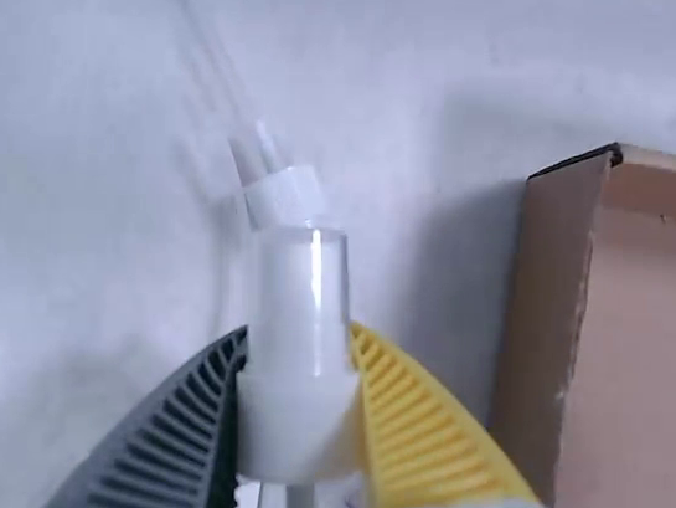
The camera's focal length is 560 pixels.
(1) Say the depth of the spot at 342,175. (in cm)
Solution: 20.0 centimeters
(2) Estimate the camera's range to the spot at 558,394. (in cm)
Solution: 16.2 centimeters
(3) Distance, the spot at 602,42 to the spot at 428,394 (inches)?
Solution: 7.0 inches
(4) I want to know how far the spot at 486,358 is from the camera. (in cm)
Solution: 20.2 centimeters
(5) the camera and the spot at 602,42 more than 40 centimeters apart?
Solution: no
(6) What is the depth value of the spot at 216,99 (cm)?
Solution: 19.6 centimeters
